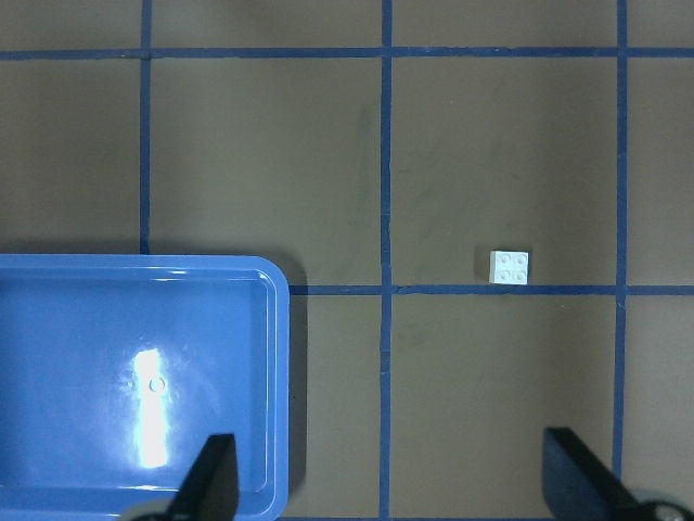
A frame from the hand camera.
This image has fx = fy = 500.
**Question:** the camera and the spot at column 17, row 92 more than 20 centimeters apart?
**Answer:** yes

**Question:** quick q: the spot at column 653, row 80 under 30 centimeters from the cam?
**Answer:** no

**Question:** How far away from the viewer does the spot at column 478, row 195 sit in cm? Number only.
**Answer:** 50.8

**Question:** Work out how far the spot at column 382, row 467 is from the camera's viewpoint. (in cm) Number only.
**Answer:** 51.5

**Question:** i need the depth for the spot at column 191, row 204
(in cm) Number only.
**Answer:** 51.1

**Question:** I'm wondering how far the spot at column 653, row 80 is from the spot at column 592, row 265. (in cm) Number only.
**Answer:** 19.5

